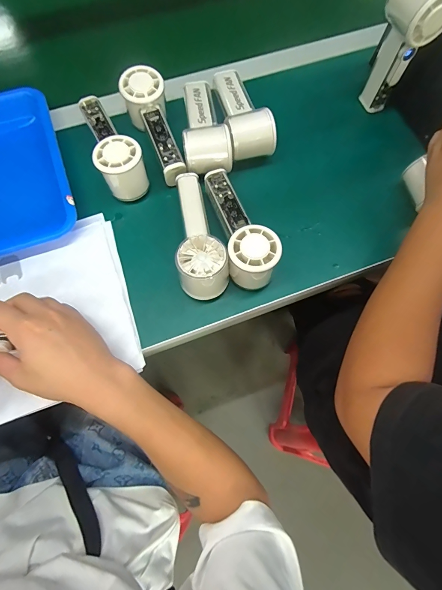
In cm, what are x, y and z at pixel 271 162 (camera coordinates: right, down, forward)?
(7.0, -18.4, 42.2)

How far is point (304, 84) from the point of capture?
1.544 ft

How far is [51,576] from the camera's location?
1.094 ft

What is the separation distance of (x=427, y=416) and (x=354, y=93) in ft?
1.529

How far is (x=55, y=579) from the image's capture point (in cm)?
33.0

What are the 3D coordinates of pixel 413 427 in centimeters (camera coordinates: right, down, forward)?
(15.1, 10.4, 23.8)

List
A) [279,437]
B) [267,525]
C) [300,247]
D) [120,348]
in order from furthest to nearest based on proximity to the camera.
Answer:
[279,437] → [300,247] → [120,348] → [267,525]

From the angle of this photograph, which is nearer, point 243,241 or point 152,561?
point 243,241

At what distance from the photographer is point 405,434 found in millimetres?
240

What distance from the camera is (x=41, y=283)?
0.366 meters

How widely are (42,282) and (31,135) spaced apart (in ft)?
0.908

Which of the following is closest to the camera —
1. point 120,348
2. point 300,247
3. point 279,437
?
point 120,348

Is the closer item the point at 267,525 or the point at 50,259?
the point at 267,525

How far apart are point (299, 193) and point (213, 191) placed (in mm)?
122

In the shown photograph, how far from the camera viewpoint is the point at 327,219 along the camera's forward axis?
1.328 ft

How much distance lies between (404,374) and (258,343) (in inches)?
30.59

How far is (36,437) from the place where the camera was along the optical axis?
18.72 inches

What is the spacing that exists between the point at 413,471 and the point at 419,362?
4.11 inches

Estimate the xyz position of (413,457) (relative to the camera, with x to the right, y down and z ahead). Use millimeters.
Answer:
(144, 122, 228)

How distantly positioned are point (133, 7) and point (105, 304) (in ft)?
1.733

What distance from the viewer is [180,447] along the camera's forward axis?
29.7 cm

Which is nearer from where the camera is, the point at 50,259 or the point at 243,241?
the point at 243,241

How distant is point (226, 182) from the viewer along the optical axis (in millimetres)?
385
